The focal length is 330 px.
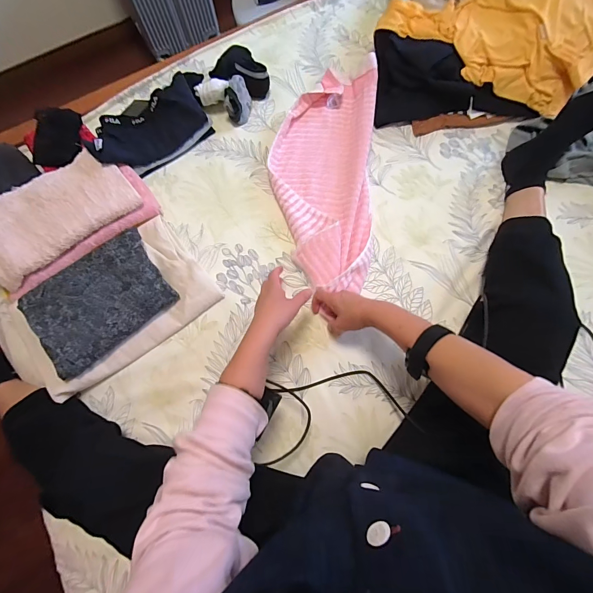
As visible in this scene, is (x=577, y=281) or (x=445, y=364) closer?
(x=445, y=364)

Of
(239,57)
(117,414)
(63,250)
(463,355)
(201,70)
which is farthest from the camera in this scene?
(201,70)

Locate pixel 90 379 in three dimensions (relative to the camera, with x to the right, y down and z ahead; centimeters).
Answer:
(-36.3, 14.7, 58.1)

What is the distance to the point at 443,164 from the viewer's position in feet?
2.425

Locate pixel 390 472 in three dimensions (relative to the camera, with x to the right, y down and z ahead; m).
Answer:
(0.111, 0.208, 0.389)

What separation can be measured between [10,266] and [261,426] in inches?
22.55

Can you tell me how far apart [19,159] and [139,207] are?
1.272ft

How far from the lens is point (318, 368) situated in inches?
23.35

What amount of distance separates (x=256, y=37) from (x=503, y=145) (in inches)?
27.81

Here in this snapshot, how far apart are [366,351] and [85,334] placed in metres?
0.487

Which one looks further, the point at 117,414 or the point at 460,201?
the point at 460,201

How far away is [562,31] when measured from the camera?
2.340 feet

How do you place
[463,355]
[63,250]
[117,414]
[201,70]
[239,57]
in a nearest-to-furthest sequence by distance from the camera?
[463,355], [117,414], [63,250], [239,57], [201,70]

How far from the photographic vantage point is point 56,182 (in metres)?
0.705

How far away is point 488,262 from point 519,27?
0.531 m

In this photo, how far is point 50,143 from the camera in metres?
0.763

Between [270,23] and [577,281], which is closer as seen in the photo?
[577,281]

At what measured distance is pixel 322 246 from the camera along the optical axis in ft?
2.074

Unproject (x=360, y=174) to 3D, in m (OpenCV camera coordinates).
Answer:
(0.139, -0.265, 0.716)

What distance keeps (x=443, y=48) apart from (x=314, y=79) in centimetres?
30.5

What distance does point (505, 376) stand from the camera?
35.5 cm

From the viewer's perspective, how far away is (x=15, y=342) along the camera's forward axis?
64.3 cm

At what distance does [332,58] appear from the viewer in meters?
0.862
